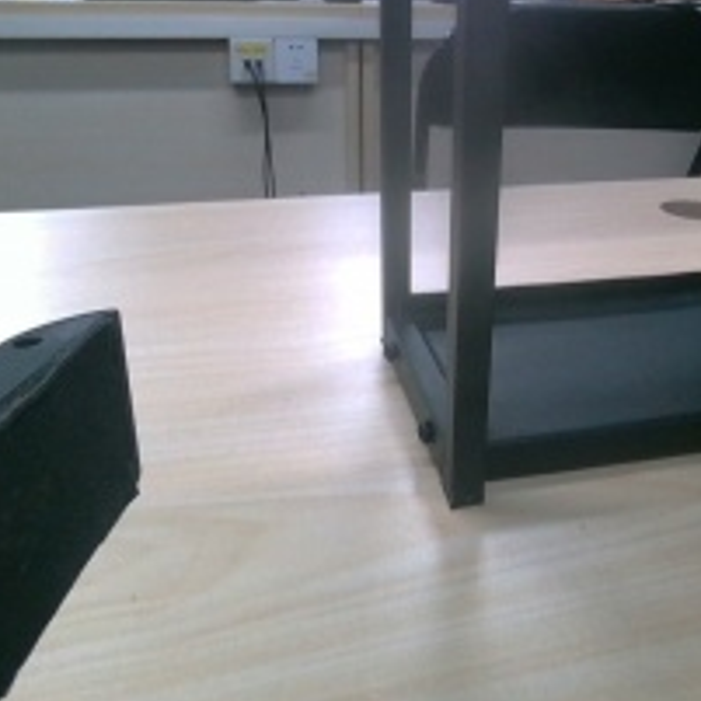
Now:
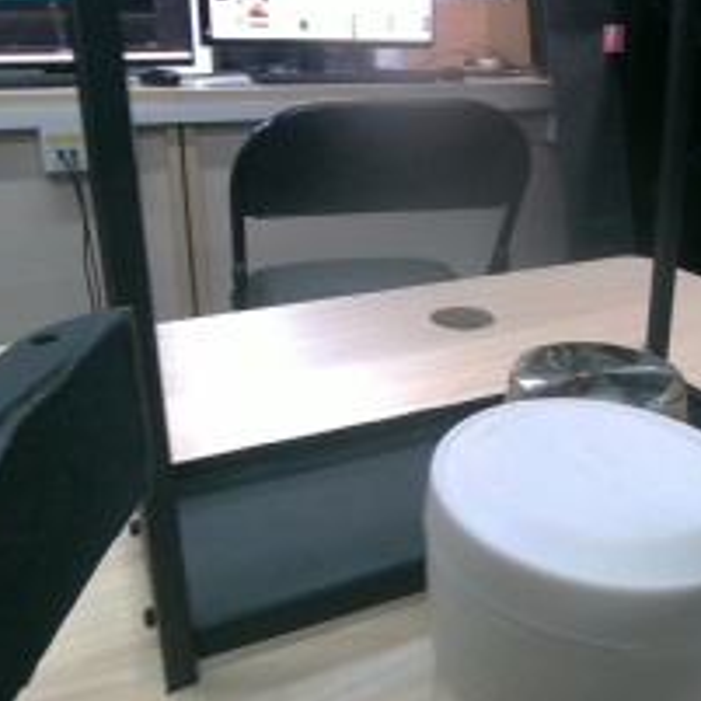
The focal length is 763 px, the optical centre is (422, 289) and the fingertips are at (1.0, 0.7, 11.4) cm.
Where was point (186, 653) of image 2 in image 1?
[475, 471]
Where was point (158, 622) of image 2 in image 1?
[447, 436]
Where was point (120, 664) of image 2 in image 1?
[393, 475]
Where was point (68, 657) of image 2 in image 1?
[333, 462]
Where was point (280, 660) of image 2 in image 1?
[574, 495]
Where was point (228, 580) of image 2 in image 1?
[500, 407]
